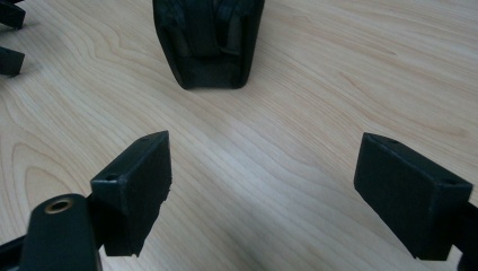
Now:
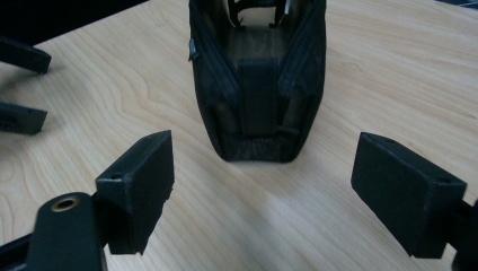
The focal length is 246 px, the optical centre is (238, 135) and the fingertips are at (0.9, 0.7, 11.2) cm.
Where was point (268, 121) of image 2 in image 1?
[211, 40]
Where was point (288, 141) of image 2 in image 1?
[235, 66]
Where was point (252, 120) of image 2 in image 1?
[198, 39]
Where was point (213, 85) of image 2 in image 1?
[167, 11]
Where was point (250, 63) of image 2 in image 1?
out of view
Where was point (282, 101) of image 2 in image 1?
[221, 22]
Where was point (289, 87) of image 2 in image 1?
[227, 12]
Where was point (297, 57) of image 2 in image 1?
out of view
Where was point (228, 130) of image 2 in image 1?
[182, 53]
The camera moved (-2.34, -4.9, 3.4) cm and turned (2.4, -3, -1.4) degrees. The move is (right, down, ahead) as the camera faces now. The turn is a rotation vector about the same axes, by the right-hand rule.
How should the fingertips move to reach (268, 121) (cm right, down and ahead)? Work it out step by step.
In image 1: (211, 40)
Lens distortion: small
With the camera's turn undone = (211, 40) rotated by (-2.4, 3, 1.4) degrees = (226, 52)
Disparity in y = 52 - 121 = -69 px
Pixels from centre = 52 - 135 = -83 px
Depth = (focal length * move down - pixels from centre * move ahead) / disparity = (246 * (-4.9) - (-83) * 3.4) / (-69) = (-1205.4 - (-282.2)) / (-69) = -923.2 / (-69) = 13.4 cm
Right of the camera = (x - centre x) * depth / focal length = (268 - 238) * 13.4 / 246 = 1.6 cm
Down from the camera = (y - centre y) * depth / focal length = (121 - 135) * 13.4 / 246 = -0.8 cm
From the fingertips = (right, down, depth) - fingertips = (1.6, -0.8, 13.4) - (0.9, 0.7, 11.2) = (0.7, -1.5, 2.2) cm
Between the fingers? no
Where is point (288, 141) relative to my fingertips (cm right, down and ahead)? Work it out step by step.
In image 1: (235, 66)
Lens distortion: small
With the camera's turn undone = (235, 66) rotated by (-2.4, 3, 1.4) degrees = (249, 77)
Disparity in y = 77 - 141 = -64 px
Pixels from centre = 77 - 135 = -58 px
Depth = (focal length * move down - pixels from centre * move ahead) / disparity = (246 * (-4.9) - (-58) * 3.4) / (-64) = (-1205.4 - (-197.2)) / (-64) = -1008.2 / (-64) = 15.8 cm
Right of the camera = (x - centre x) * depth / focal length = (288 - 238) * 15.8 / 246 = 3.2 cm
Down from the camera = (y - centre y) * depth / focal length = (141 - 135) * 15.8 / 246 = 0.4 cm
From the fingertips = (right, down, depth) - fingertips = (3.2, 0.4, 15.8) - (0.9, 0.7, 11.2) = (2.3, -0.3, 4.6) cm
Between the fingers? no
